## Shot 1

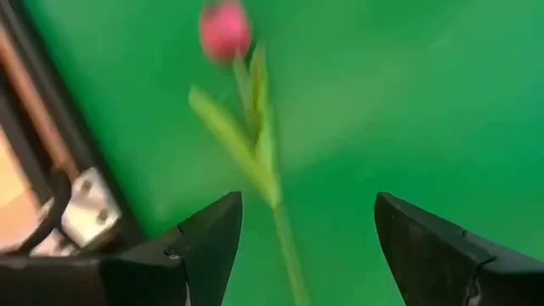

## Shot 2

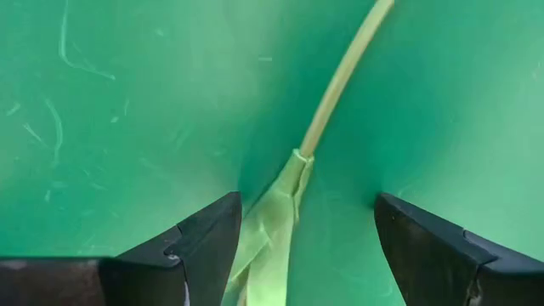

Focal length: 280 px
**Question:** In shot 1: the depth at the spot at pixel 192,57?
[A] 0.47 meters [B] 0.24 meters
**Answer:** B

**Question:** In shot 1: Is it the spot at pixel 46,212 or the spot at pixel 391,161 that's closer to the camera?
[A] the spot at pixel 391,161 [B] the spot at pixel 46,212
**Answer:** A

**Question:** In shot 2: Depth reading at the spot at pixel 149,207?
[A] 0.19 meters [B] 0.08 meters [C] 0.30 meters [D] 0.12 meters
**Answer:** D

